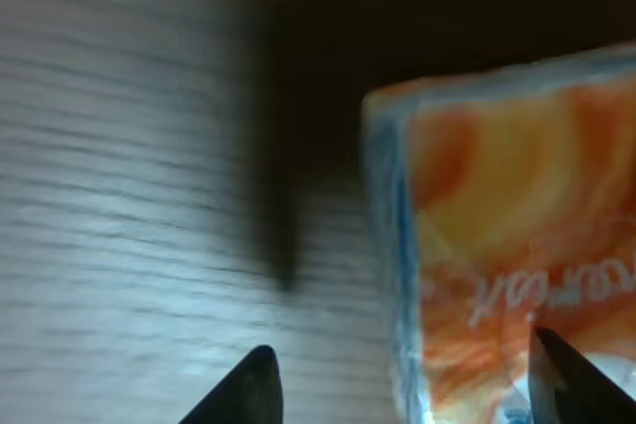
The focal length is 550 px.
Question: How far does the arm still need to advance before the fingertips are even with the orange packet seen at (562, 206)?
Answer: 1.2 cm

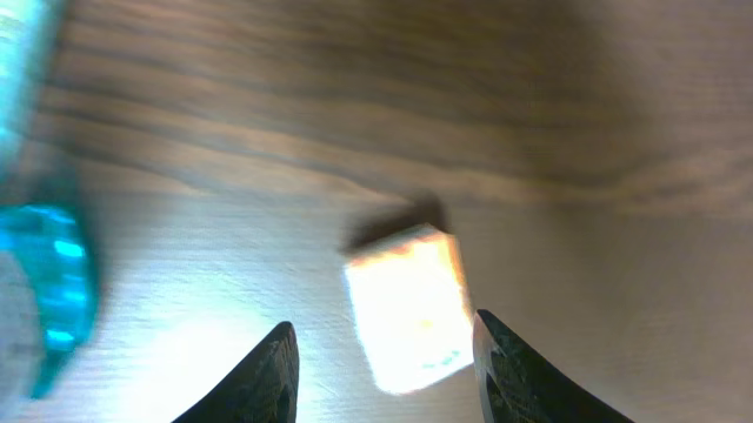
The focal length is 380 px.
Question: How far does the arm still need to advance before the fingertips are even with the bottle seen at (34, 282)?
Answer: 6.6 cm

